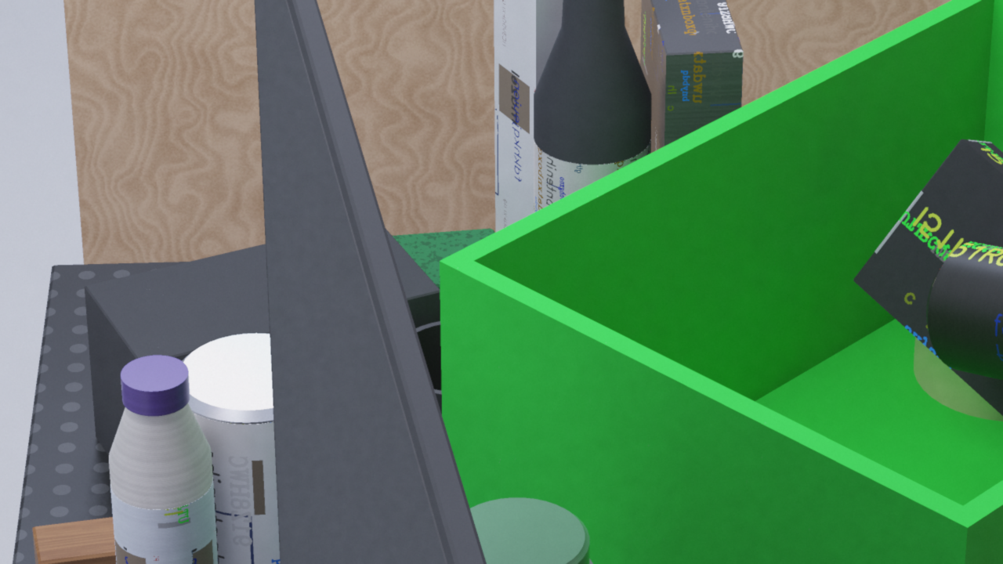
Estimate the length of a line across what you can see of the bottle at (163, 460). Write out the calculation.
Physical size ≈ 4.5 cm
Endpoints: (109, 464), (210, 458)
Apparent size = √((210 − 109)² + (464 − 458)²) = 101 px
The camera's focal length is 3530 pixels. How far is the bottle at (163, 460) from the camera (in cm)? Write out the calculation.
Depth = focal length × physical size / apparent size = 3530 × 4.5 / 101 = 157.3 cm
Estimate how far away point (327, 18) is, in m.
2.162
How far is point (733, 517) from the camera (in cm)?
150.6
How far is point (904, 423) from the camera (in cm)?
177.4
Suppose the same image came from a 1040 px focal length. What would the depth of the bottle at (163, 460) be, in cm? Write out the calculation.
Depth = focal length × physical size / apparent size = 1040 × 4.5 / 101 = 46.3 cm
